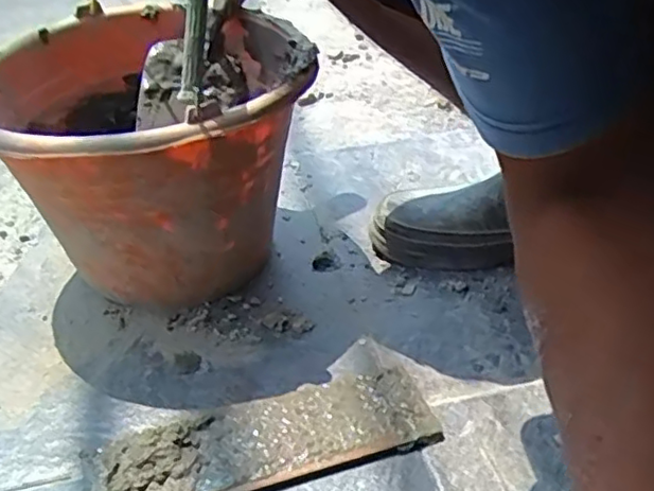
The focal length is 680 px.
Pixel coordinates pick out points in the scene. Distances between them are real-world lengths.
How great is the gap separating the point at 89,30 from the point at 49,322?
28.1cm

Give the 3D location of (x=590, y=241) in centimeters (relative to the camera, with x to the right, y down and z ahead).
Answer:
(12.4, -0.2, 32.5)

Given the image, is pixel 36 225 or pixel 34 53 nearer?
pixel 34 53

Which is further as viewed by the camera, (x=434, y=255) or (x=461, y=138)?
(x=461, y=138)

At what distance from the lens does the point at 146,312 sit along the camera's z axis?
0.589 meters

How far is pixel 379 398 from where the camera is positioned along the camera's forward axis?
1.642 feet

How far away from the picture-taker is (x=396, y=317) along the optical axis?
1.940ft

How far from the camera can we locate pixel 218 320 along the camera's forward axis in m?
0.581

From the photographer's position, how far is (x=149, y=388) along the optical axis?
0.525 meters

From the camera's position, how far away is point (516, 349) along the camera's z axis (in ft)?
1.821

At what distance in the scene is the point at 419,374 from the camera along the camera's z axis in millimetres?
534

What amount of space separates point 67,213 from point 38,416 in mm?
158

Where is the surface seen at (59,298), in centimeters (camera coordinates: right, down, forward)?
(-24.7, 4.9, 61.3)

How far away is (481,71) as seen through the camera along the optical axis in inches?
12.30

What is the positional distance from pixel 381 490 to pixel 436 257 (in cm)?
25.4

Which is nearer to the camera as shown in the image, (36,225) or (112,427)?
(112,427)

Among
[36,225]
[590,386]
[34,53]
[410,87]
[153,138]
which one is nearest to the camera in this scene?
[590,386]

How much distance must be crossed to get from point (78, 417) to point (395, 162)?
461 mm

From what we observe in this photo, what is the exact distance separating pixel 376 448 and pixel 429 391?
73 millimetres

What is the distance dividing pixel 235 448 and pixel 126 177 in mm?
209

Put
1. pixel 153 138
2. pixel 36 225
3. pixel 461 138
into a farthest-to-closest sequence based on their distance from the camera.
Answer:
pixel 36 225
pixel 461 138
pixel 153 138

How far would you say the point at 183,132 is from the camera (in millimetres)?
462

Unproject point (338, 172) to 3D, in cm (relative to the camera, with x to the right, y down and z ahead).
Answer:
(1.3, -8.4, 78.6)
